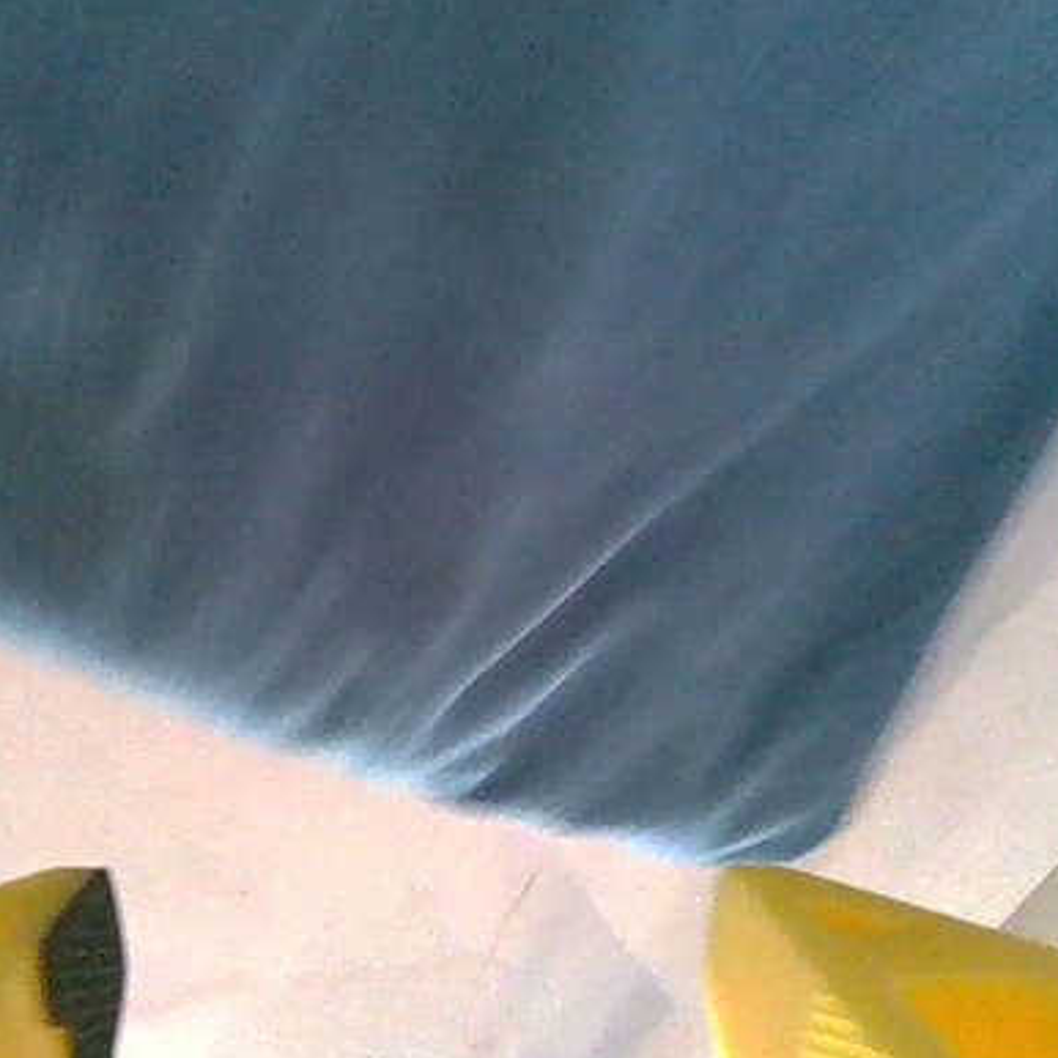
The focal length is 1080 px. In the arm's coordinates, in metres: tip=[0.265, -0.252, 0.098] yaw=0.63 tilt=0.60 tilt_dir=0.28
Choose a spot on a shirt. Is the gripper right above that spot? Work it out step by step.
Shirt: at (335, 327)
Going straight down, the gripper lands at: (123, 526)
Offset right in the picture: about 0.028 m
Offset up in the picture: about 0.024 m
Picture right, in the arm's axes = (cos(yaw), sin(yaw)) = (cos(0.63), sin(0.63)) = (0.808, 0.589)
Picture up, in the arm's axes = (-sin(yaw), cos(yaw)) = (-0.589, 0.808)
Move = offset right * picture right + offset up * picture up = 0.028 * (0.808, 0.589) + 0.024 * (-0.589, 0.808) = (0.008, 0.036) m
New position = tip + move = (0.265, -0.252) + (0.008, 0.036) = (0.273, -0.216) m
Distance to move = sqrt(0.008^2 + 0.036^2) = 0.037 m
Lined up (within 0.02 m)? 0.037 >= 0.02, so no
